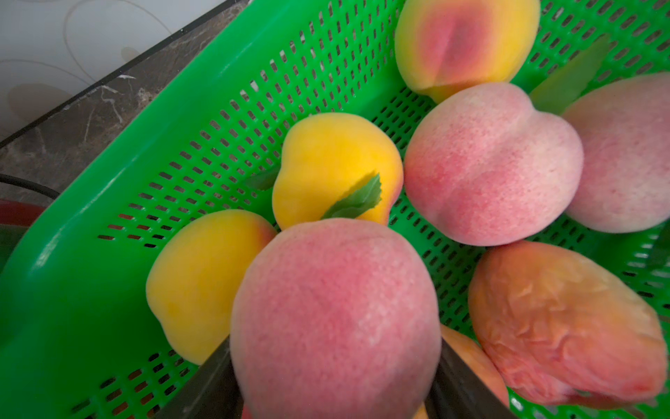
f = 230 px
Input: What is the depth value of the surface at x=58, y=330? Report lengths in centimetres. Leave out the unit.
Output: 11.4
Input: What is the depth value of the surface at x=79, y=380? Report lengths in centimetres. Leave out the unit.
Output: 11.3
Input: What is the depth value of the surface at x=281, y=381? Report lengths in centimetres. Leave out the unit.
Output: 5.9
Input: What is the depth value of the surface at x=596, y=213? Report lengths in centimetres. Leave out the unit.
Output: 12.6
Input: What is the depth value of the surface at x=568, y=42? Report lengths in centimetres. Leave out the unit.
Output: 15.6
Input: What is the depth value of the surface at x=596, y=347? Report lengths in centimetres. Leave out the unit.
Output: 8.9
